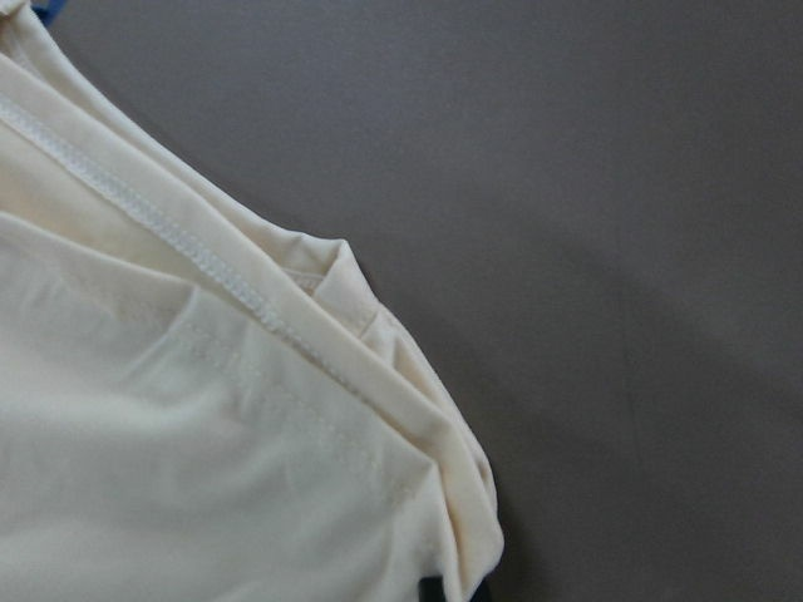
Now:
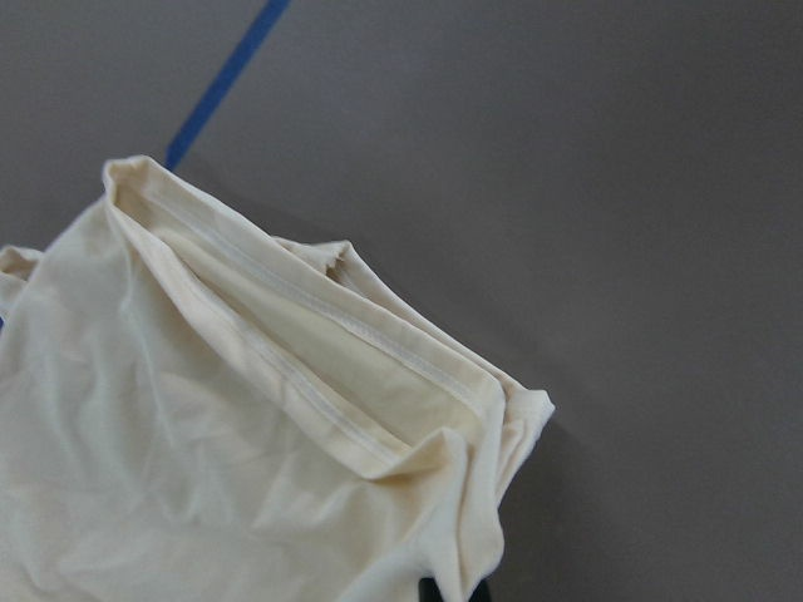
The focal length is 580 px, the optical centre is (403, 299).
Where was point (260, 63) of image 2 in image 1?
out of view
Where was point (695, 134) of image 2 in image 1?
out of view
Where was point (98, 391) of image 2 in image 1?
out of view
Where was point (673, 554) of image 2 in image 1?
out of view
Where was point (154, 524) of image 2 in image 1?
out of view
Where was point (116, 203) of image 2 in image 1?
out of view
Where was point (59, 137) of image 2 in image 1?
out of view
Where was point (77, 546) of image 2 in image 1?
out of view
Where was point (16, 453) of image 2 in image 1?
out of view
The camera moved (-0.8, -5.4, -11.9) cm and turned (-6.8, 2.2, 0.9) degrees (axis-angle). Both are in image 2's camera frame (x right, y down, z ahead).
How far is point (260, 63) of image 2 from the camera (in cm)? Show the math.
In image 1: out of view, so can't triangulate
Depth ≈ 29.6 cm
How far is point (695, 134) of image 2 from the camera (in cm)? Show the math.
In image 1: out of view, so can't triangulate
Depth ≈ 26.5 cm
